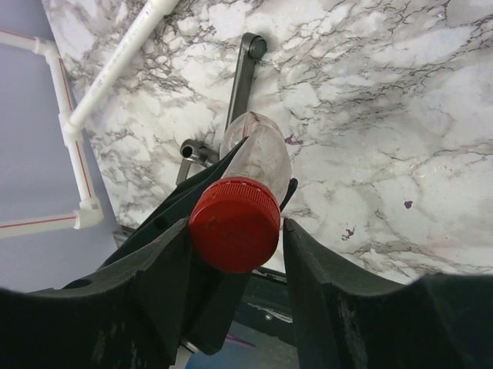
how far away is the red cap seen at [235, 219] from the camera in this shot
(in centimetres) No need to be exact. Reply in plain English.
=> Around 12 centimeters.
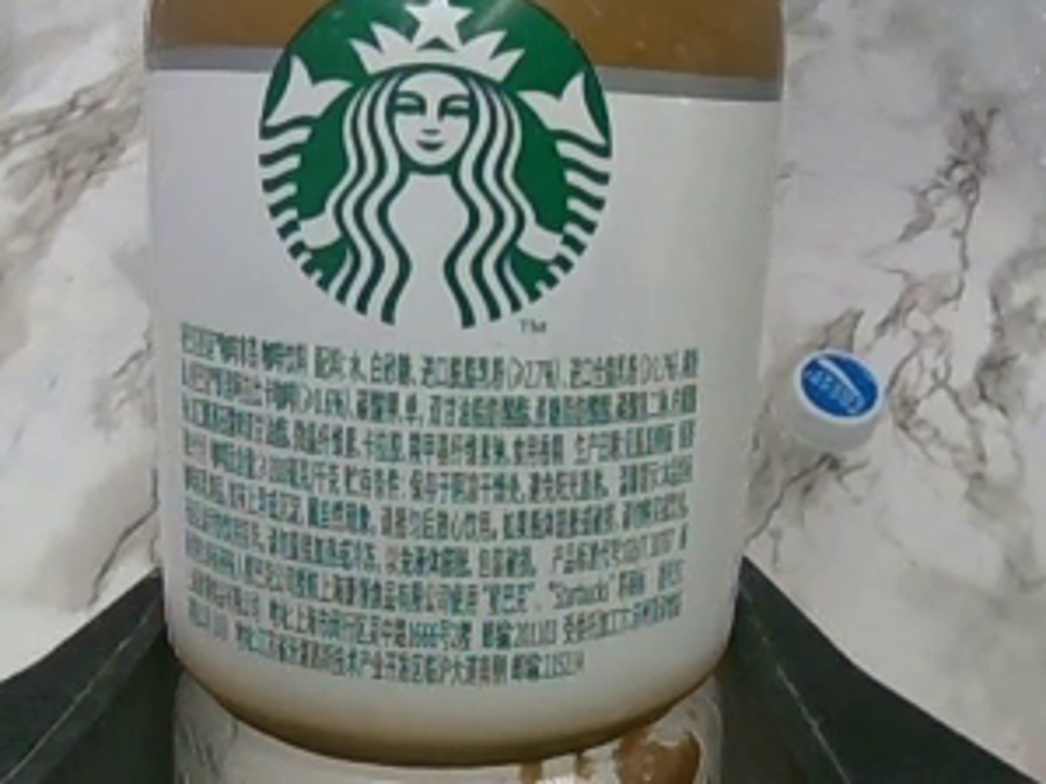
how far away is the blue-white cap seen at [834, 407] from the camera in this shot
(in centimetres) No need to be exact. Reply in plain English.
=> Around 43 centimeters.
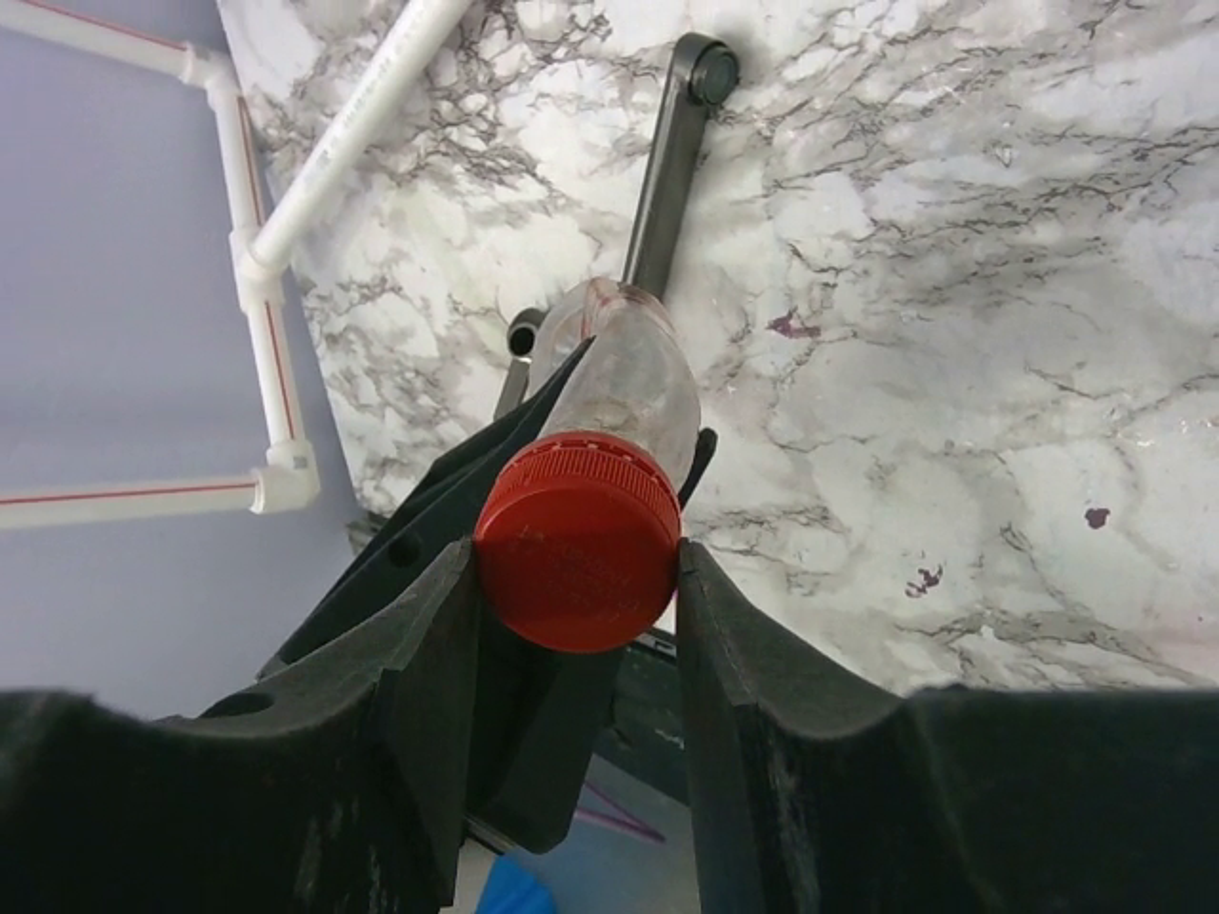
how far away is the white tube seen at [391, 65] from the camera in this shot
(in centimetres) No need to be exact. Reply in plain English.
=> Around 42 centimeters.
